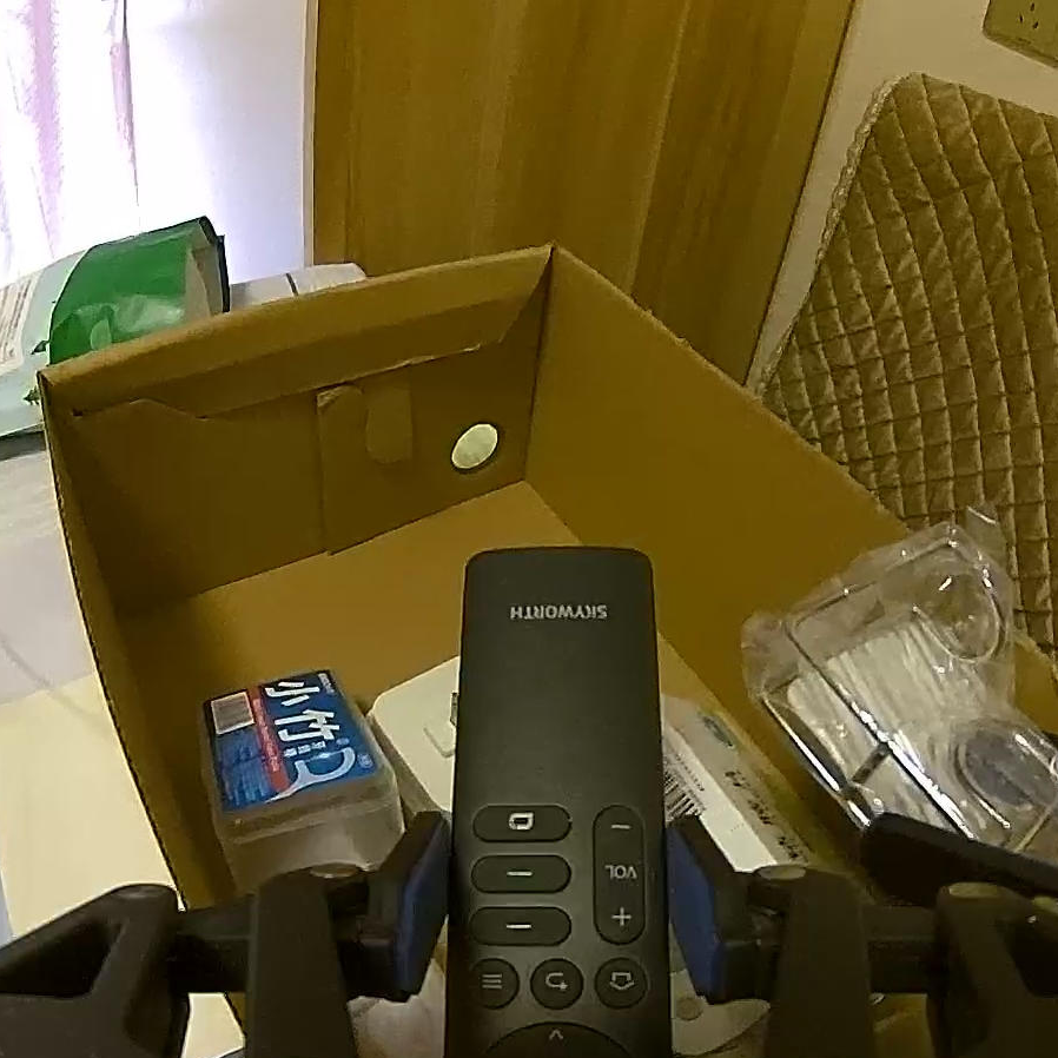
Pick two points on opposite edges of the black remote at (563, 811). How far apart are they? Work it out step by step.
Actual span ≈ 3.7 cm
Edge pixels: (453, 811), (663, 811)
Span in the image = 663 - 453 = 210 px
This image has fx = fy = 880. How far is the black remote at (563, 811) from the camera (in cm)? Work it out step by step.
Distance = focal length * actual span / span in the image = 880 * 3.7 / 210 = 15.5 cm
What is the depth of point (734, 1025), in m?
0.205
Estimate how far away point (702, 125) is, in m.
0.661
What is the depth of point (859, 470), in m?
0.756
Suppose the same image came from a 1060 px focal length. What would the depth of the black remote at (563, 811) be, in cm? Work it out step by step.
Distance = focal length * actual span / span in the image = 1060 * 3.7 / 210 = 18.7 cm
